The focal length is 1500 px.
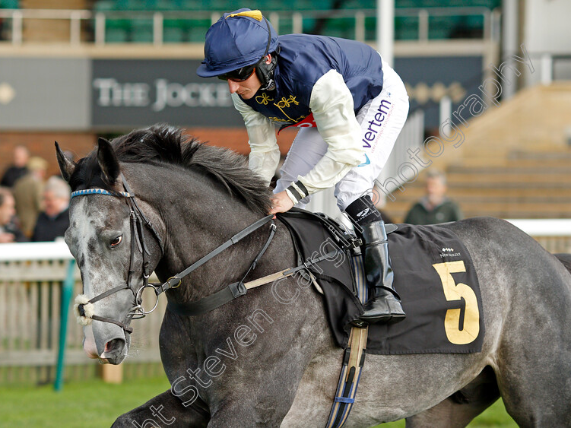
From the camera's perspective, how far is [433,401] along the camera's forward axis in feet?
21.2

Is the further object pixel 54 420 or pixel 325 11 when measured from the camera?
pixel 325 11

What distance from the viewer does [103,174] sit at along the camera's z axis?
196 inches

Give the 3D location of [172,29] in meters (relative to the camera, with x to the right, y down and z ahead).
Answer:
(-2.10, -3.46, 28.08)

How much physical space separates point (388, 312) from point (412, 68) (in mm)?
19297

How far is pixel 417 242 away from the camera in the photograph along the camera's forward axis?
6.53 metres

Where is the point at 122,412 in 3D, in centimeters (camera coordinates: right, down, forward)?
(-108, 131, 988)

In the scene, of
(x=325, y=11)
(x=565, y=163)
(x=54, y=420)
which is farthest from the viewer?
(x=325, y=11)

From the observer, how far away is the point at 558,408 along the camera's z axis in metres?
6.55

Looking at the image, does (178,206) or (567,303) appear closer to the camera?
(178,206)

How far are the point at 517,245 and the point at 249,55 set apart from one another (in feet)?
6.36

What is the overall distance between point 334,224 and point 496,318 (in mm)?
904

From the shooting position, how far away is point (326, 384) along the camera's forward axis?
5.87 m

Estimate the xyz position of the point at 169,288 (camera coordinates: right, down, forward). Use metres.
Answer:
(-0.42, 0.27, 5.37)

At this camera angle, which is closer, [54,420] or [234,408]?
[234,408]

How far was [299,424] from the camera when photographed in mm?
5836

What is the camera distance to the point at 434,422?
7212 millimetres

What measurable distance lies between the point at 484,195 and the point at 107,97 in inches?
286

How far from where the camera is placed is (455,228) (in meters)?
6.97

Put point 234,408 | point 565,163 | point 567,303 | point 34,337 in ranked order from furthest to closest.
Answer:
point 565,163
point 34,337
point 567,303
point 234,408

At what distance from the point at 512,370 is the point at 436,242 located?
656mm

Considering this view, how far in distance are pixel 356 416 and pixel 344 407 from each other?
0.21 m

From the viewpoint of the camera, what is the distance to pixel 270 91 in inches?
234
